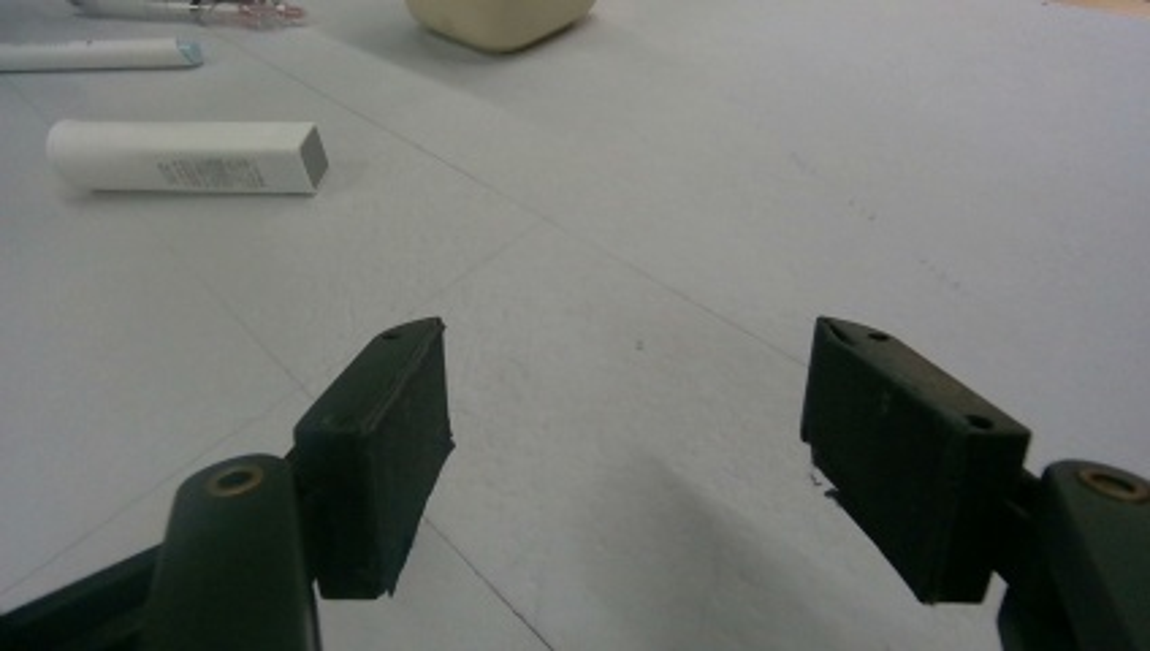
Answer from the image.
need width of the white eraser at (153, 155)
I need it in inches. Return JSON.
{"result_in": 0.9}
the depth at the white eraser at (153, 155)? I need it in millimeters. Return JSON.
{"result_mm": 200}
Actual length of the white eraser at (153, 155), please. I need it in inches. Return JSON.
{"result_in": 3.6}
